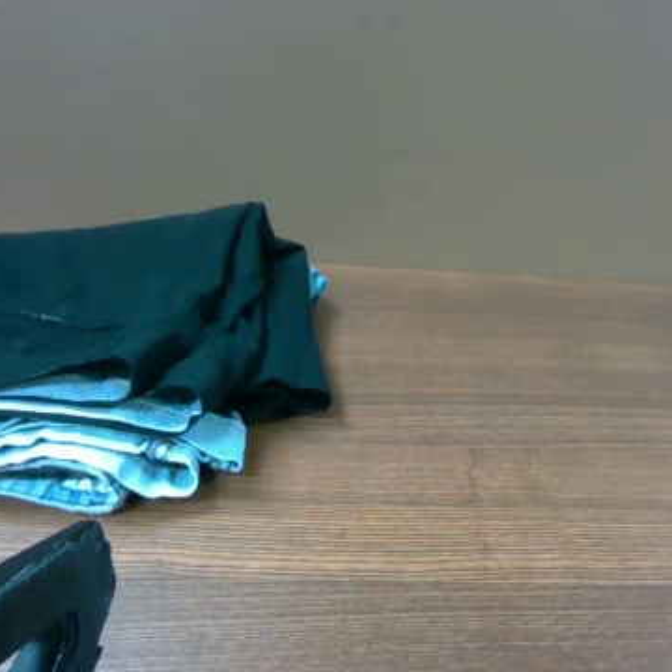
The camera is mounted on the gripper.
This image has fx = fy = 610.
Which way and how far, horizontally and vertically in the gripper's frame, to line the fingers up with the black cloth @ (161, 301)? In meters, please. Left 0.155 meters, down 0.074 meters
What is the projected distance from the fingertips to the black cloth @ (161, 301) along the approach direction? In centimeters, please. About 27.9 centimeters
